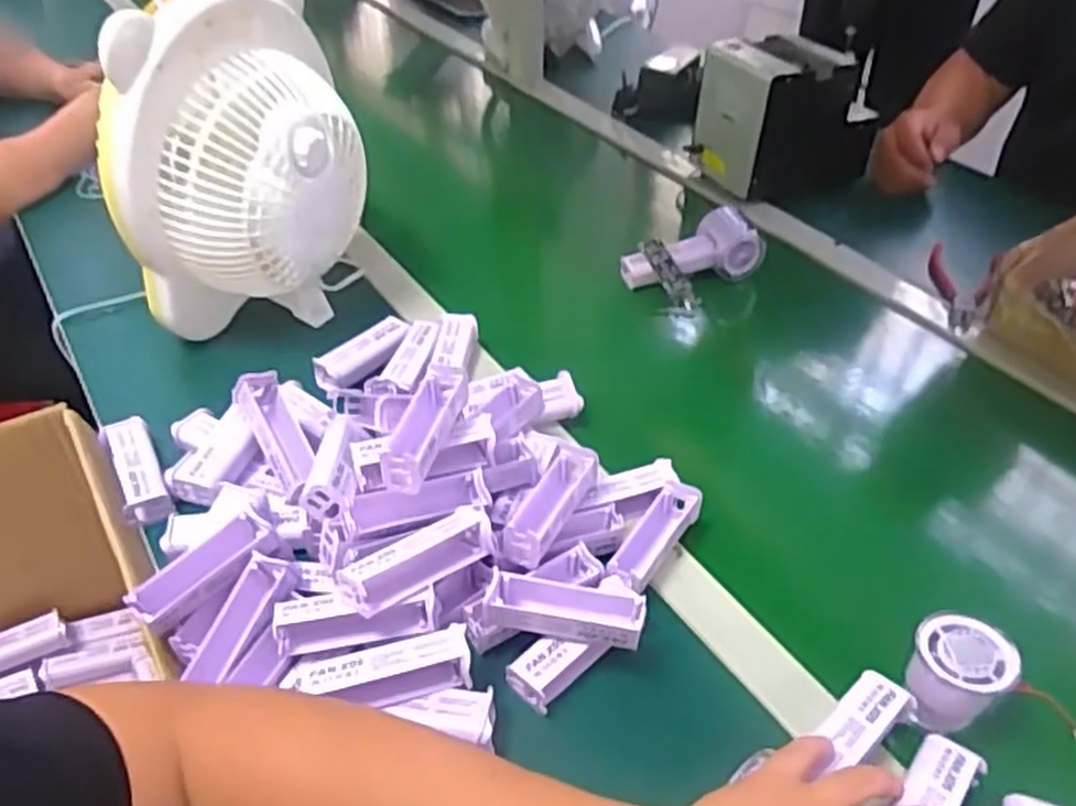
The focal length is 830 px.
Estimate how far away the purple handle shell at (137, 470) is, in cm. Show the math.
Endpoints: (118, 421), (154, 523)
True size ≈ 8.7 cm
Size in the image = √((154 - 118)² + (523 - 421)²) = 108 px
Distance = focal length · true size / size in the image = 830 · 8.7 / 108 = 66.9 cm
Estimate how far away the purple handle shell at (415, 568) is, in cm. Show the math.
Endpoints: (342, 600), (490, 523)
True size ≈ 10.5 cm
Size in the image = √((490 - 342)² + (600 - 523)²) = 167 px
Distance = focal length · true size / size in the image = 830 · 10.5 / 167 = 52.2 cm
